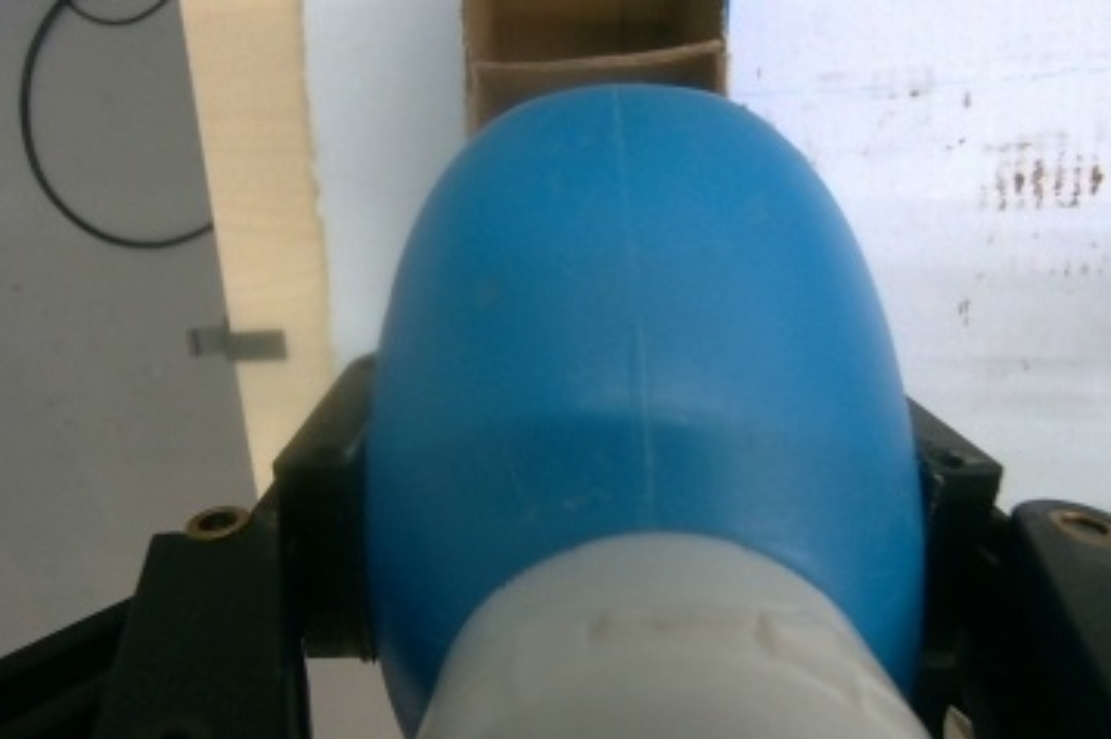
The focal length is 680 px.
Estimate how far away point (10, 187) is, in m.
1.101
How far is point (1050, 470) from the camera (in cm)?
45.3
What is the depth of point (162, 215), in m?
1.101
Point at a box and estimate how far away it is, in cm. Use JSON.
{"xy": [529, 69], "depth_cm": 25.5}
